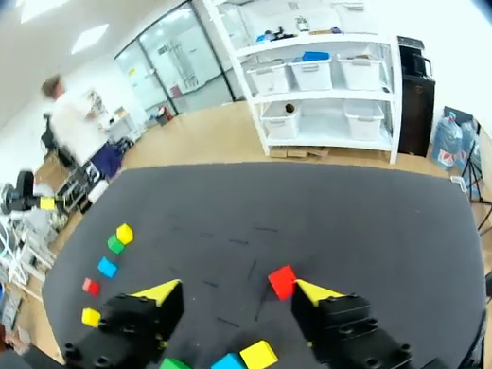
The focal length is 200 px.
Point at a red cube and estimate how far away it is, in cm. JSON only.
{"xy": [281, 279], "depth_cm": 23.5}
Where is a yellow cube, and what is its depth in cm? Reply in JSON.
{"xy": [258, 356], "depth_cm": 17.9}
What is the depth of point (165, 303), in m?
0.082
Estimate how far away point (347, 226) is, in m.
0.283
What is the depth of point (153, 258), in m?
0.367
